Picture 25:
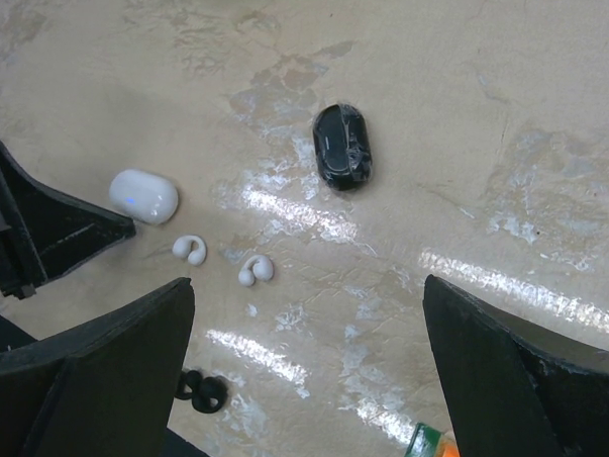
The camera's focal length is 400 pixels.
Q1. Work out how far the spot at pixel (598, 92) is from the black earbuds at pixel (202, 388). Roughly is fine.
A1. 337 millimeters

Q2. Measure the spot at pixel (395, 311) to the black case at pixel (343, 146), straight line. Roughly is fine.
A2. 119 millimeters

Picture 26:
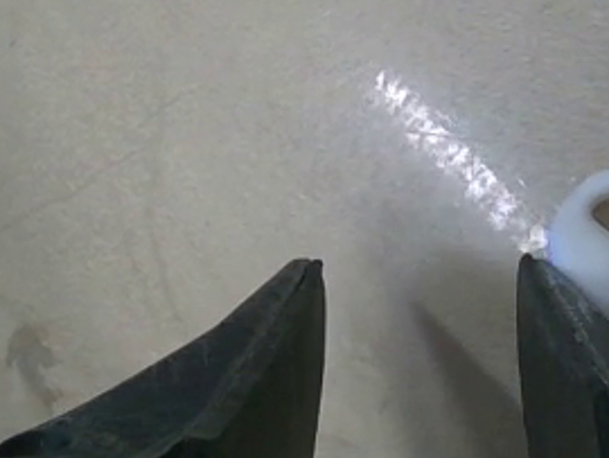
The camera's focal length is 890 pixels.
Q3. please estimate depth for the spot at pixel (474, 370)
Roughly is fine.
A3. 159 millimeters

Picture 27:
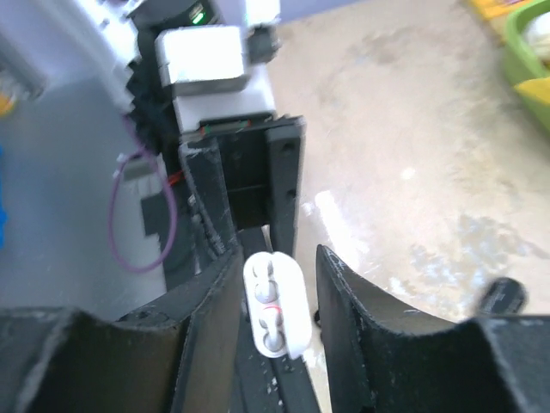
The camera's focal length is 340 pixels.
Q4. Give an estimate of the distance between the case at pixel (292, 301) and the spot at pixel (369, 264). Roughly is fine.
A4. 267 millimeters

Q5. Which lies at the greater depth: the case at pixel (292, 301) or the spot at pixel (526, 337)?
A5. The case at pixel (292, 301)

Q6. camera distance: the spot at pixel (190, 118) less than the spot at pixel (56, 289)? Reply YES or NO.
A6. YES

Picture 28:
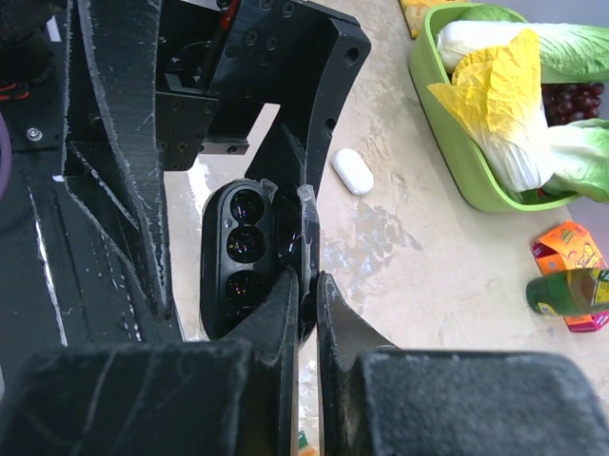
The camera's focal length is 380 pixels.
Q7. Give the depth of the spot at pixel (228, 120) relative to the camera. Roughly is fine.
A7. 195 millimeters

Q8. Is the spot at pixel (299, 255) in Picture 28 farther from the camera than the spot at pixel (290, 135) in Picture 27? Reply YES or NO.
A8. NO

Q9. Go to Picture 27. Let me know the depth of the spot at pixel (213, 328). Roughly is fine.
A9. 83 millimeters

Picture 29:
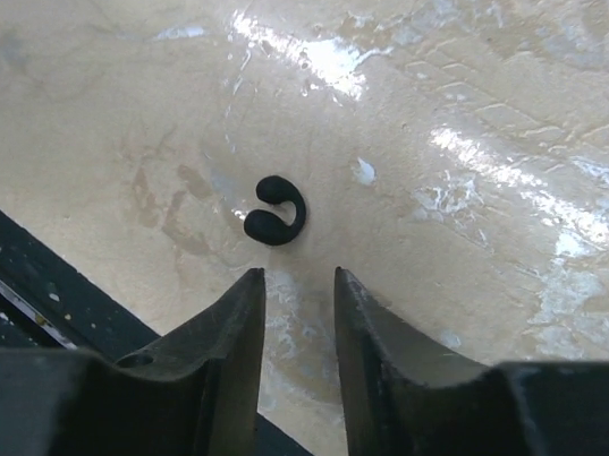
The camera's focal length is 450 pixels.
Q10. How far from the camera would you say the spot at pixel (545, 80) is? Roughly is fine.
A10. 156 millimeters

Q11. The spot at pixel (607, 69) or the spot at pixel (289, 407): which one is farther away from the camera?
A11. The spot at pixel (289, 407)

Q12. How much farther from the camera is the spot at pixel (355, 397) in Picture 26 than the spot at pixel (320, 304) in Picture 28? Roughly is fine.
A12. 70 millimeters

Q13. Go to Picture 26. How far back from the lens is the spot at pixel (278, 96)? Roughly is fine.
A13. 182 millimeters

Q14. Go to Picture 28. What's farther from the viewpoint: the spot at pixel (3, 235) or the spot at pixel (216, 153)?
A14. The spot at pixel (3, 235)

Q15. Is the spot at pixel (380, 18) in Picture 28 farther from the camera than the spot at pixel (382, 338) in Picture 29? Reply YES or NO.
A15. YES

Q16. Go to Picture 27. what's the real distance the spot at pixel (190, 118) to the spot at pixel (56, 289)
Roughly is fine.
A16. 401 millimeters

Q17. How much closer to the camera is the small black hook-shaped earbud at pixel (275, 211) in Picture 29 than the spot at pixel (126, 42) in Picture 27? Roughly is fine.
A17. 105 millimeters

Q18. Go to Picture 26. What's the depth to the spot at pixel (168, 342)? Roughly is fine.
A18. 201 millimeters

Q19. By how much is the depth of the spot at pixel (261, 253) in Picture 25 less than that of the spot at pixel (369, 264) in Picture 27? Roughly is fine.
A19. 138 millimeters

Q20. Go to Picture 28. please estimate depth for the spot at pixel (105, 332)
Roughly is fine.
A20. 358 millimeters

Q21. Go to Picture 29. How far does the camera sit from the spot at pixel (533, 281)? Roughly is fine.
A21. 159 millimeters

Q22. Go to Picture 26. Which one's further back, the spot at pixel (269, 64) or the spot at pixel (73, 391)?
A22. The spot at pixel (73, 391)

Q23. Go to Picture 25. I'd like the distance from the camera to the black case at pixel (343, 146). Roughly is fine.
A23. 278 millimeters

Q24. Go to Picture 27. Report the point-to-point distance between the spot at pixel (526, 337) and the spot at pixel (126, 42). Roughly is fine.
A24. 338 millimeters

